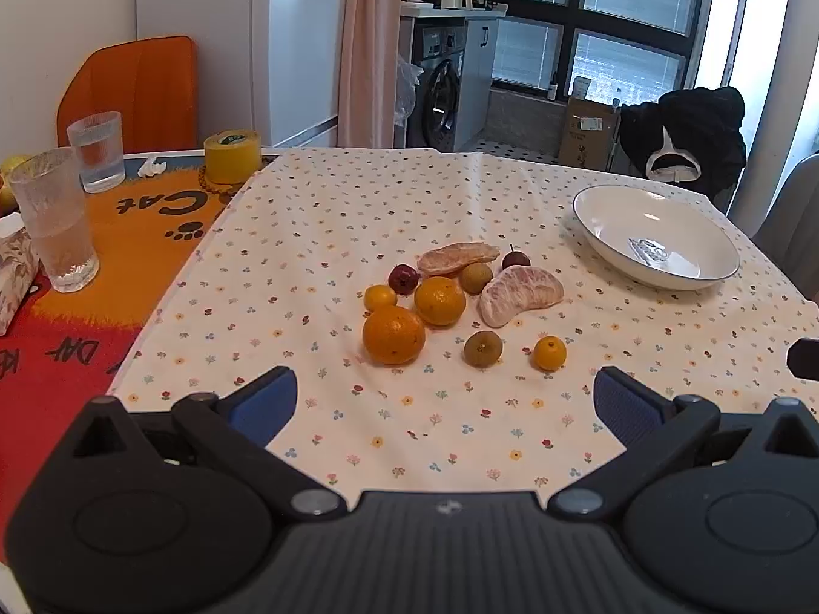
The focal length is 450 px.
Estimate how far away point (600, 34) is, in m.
2.497
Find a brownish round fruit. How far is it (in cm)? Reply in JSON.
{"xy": [483, 349], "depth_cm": 31.6}
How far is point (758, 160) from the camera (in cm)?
120.5
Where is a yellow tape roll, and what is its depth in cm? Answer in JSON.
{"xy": [232, 155], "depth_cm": 52.0}
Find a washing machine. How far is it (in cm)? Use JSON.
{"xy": [437, 43], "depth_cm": 177.8}
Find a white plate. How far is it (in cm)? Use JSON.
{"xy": [662, 242], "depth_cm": 50.7}
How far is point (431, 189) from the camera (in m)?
0.566
